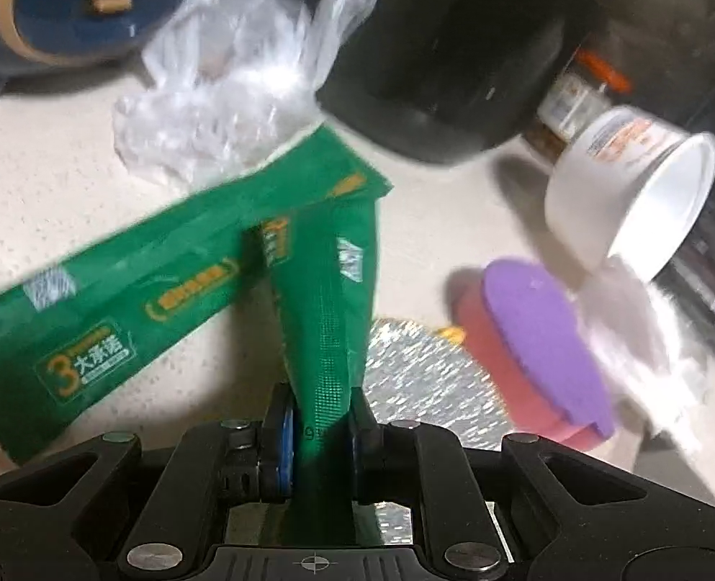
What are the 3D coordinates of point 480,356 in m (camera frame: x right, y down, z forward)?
(0.060, 0.032, 0.256)

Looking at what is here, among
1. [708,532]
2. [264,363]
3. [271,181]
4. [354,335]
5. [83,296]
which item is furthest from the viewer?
[271,181]

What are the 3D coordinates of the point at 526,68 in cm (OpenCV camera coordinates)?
(11.4, -14.6, 32.2)

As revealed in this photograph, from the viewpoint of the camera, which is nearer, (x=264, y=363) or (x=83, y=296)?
(x=83, y=296)

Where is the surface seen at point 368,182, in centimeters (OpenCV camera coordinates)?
(0.6, -6.0, 29.7)

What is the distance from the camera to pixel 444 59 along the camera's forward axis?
0.304 metres

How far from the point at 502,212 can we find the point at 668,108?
0.649 ft

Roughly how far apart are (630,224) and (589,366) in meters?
0.105

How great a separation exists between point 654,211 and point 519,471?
1.140 ft

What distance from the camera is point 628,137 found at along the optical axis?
1.030ft

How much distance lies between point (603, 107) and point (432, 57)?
0.788ft

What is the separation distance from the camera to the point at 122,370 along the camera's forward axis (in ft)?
0.593

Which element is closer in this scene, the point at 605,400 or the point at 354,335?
the point at 354,335

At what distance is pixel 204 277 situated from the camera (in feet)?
0.705

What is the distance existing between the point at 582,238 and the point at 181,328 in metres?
0.262

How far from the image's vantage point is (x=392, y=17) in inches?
11.42

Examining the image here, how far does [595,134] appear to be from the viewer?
1.083ft

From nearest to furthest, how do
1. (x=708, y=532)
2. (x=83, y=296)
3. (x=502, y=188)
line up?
1. (x=708, y=532)
2. (x=83, y=296)
3. (x=502, y=188)

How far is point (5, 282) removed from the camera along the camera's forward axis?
176mm

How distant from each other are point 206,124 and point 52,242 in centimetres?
9.6

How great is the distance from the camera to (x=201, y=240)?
22.4 centimetres

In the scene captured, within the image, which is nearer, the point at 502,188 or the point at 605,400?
the point at 605,400

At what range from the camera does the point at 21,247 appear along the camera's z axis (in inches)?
7.40
